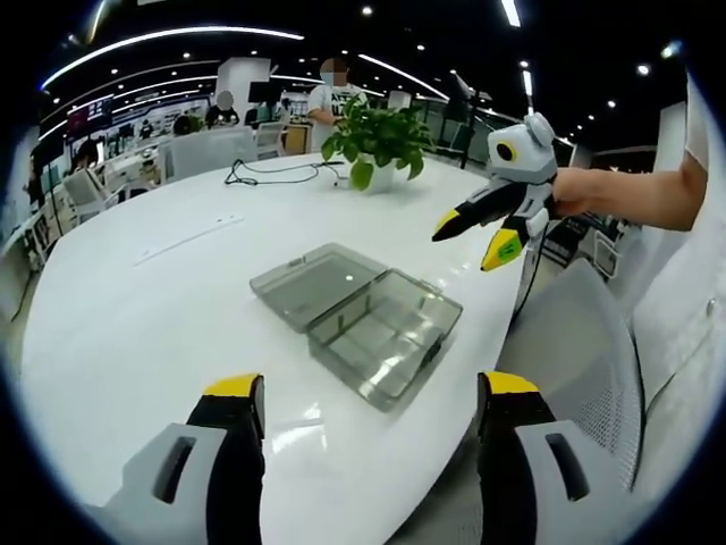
Please compare the point at 306,308 and the point at 297,428 and say which is nearer to the camera.
A: the point at 297,428
B: the point at 306,308
A
Judging from the image, how far is the point at 405,91 from the point at 307,374?
A: 1067.5 cm
B: 594.2 cm
B
Can you tell how far the point at 218,250 is from the camera?
A: 21.0 cm
B: 38.3 cm
B
Please compute the straight-line distance between the point at 306,308 and the point at 373,89.
A: 311.7 cm
B: 597.2 cm
C: 162.7 cm
D: 1144.2 cm
B
